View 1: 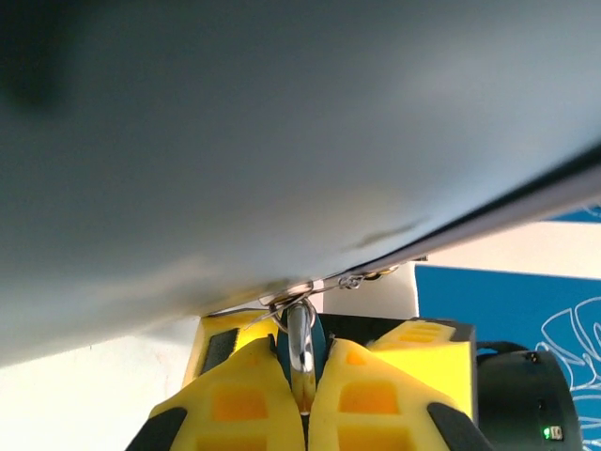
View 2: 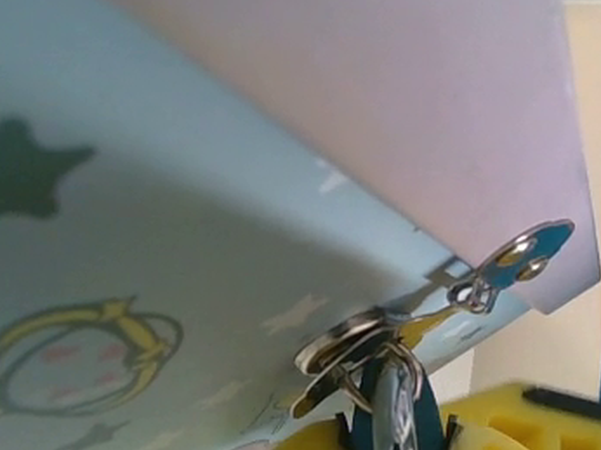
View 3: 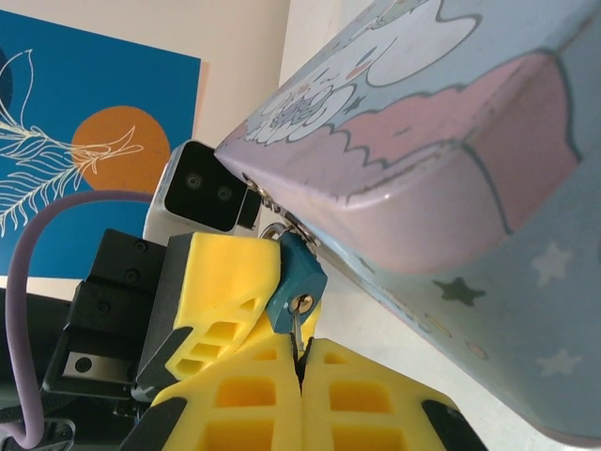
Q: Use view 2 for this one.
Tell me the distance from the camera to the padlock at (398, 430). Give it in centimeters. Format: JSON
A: {"answer_cm": 7.6}
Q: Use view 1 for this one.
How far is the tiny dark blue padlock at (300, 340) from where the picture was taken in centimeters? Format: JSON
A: {"answer_cm": 7.8}
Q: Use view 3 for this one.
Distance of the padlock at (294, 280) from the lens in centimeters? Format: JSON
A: {"answer_cm": 11.0}
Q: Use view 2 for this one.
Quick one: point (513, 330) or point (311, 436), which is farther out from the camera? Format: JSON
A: {"answer": "point (513, 330)"}
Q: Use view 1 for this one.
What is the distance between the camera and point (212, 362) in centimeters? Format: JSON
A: {"answer_cm": 12.1}
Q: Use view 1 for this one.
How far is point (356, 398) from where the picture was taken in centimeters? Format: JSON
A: {"answer_cm": 6.9}
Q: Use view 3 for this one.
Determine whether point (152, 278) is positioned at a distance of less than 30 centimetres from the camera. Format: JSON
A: {"answer": true}
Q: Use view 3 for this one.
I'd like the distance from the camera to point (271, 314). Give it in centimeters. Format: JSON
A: {"answer_cm": 11.6}
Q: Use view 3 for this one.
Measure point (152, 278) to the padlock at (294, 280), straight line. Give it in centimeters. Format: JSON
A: {"answer_cm": 8.6}
